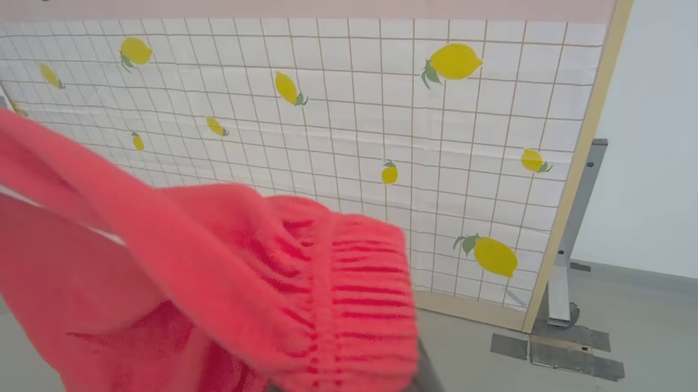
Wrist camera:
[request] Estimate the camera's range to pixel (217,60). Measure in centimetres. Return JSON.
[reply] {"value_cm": 77.3}
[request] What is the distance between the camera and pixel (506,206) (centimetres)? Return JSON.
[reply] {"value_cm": 72.8}
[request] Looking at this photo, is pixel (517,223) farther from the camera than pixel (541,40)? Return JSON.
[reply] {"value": true}
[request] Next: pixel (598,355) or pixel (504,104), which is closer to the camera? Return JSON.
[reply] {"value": "pixel (504,104)"}
